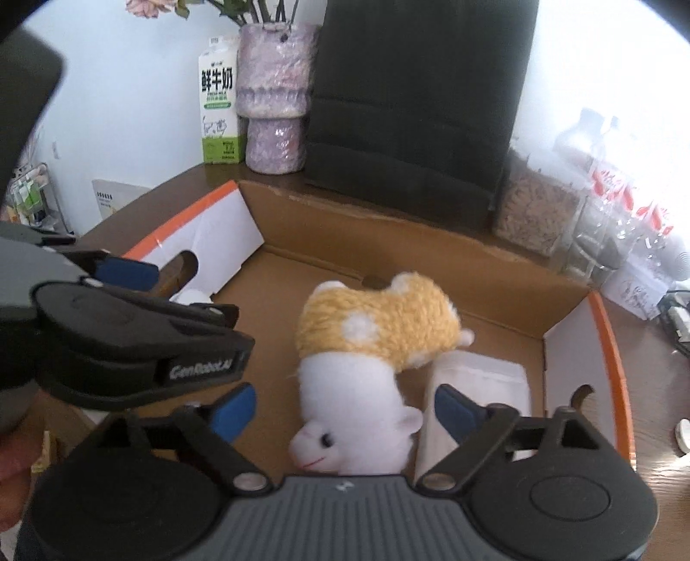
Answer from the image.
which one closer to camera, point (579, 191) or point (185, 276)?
point (185, 276)
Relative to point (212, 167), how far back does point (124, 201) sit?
~35 cm
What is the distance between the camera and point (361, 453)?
~13 cm
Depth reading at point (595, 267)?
~30 cm
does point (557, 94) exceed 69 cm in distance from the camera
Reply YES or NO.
NO
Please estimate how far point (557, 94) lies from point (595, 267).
~25 cm
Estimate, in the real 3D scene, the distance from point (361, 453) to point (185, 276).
~18 cm
